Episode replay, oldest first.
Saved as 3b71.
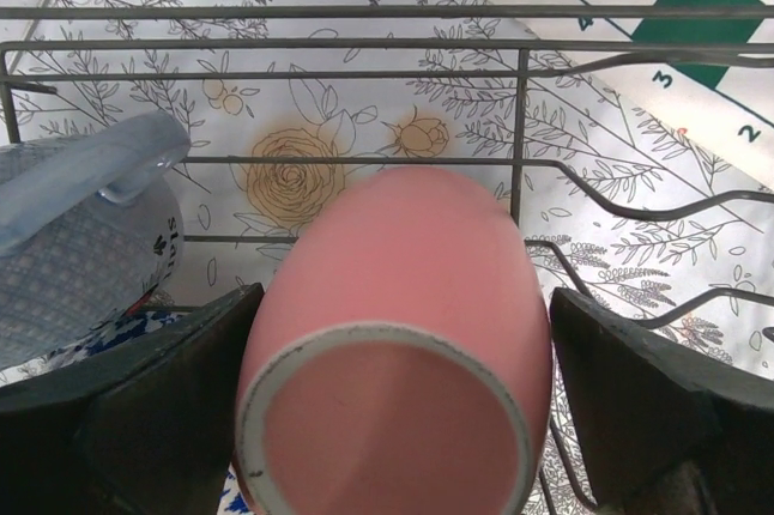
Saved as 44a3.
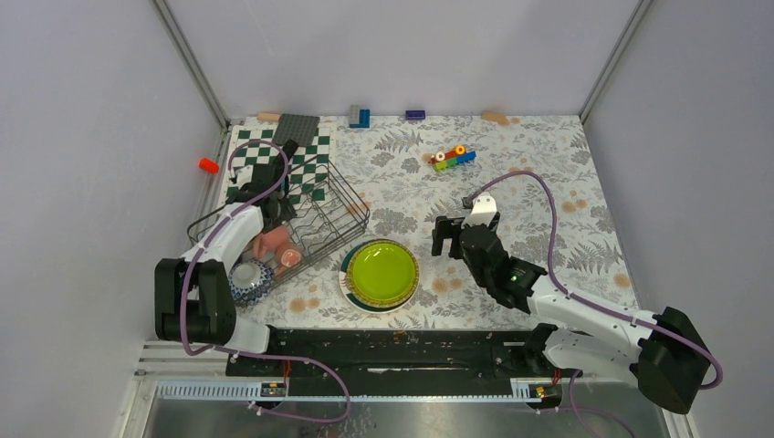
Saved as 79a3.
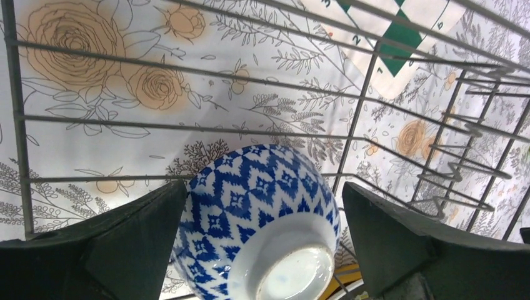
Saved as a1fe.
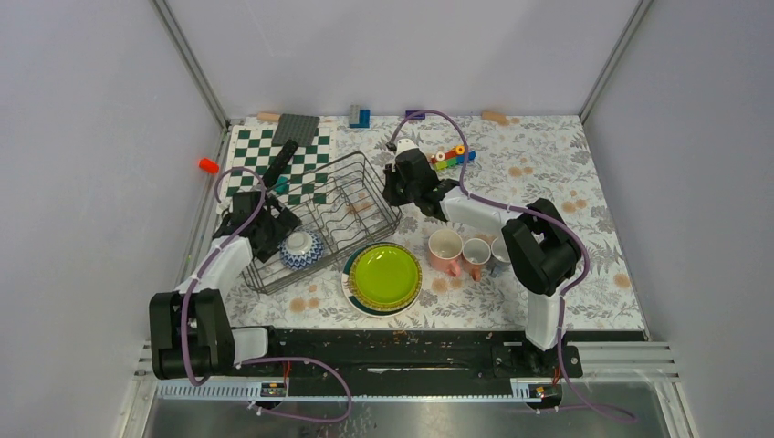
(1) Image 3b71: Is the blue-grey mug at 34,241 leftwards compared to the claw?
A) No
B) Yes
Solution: B
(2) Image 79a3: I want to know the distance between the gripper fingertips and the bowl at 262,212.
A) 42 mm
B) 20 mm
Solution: B
